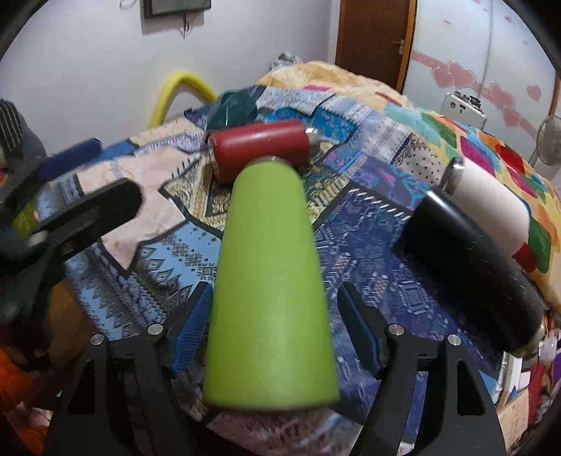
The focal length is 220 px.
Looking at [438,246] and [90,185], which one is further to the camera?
[90,185]

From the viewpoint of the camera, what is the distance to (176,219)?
0.654 feet

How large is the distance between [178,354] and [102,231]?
2.12 inches

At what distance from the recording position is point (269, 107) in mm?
571

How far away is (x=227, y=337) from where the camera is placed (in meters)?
0.085

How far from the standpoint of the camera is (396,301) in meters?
0.149

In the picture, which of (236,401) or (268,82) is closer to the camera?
(236,401)

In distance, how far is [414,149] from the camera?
404 mm

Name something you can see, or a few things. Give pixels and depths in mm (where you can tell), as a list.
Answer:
- red cup (259,147): 211 mm
- black cup (470,267)
- lime-green cup (270,281): 99 mm
- white cup (491,203)

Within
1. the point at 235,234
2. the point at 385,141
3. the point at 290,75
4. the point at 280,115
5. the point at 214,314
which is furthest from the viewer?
the point at 290,75

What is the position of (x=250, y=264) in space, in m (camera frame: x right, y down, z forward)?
(-0.012, 0.016, 0.107)

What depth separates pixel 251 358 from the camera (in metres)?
0.075

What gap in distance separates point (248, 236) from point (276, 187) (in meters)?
0.050

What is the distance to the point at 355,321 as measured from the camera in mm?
87

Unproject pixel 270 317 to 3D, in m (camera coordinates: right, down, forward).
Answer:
(-0.002, 0.035, 0.086)

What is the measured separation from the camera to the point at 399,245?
18.7 cm

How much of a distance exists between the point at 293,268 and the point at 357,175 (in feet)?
0.677

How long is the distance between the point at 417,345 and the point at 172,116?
1439 mm
